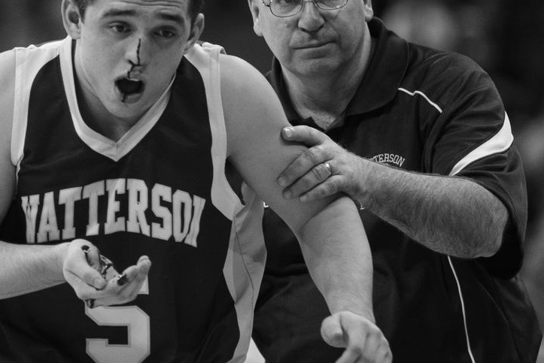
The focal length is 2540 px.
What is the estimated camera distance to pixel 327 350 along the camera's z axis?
8823 mm

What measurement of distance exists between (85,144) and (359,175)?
3.21ft

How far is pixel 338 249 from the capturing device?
7670 millimetres

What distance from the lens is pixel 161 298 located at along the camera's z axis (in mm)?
7497

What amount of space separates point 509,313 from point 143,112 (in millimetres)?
1809

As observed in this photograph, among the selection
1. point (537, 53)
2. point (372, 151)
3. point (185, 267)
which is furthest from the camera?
point (537, 53)

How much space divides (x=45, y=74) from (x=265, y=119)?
679 millimetres

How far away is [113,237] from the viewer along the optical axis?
744 cm

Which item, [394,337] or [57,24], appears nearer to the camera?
[394,337]

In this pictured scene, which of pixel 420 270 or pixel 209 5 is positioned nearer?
pixel 420 270

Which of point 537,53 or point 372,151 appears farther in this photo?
point 537,53

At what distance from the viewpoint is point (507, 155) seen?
8.82 m

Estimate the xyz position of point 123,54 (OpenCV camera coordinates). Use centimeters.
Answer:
(-42, -36, 722)

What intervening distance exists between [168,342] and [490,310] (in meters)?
1.58

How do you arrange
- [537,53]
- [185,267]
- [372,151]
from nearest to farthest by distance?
[185,267] < [372,151] < [537,53]

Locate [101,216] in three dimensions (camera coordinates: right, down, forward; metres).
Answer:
(-0.50, 0.10, 7.46)

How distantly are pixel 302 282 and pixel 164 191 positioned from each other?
1.49 m

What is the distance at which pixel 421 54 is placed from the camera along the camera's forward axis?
9.44 meters

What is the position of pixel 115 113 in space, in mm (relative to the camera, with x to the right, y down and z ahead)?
(-459, -198, 7450)

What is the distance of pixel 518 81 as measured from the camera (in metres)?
22.0

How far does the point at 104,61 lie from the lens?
7.29m

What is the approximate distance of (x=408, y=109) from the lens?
29.6 ft

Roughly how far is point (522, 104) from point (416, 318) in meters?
12.6
